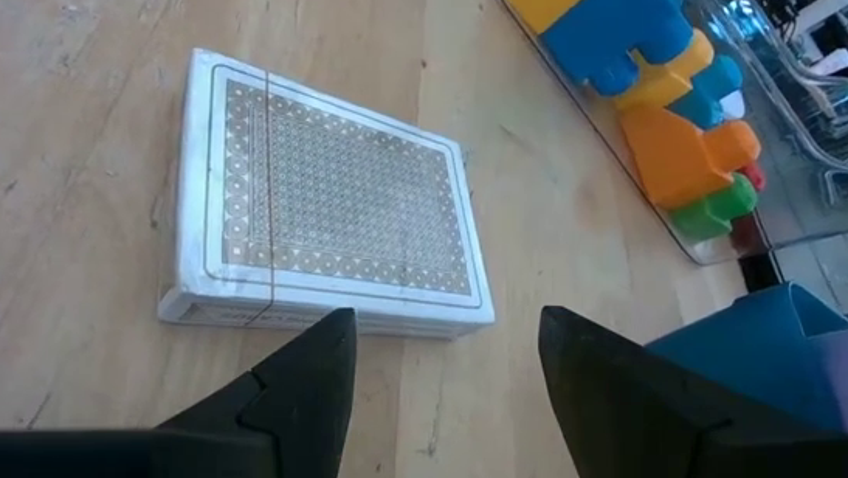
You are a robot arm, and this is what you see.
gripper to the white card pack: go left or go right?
left
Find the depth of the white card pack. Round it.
about 13 cm
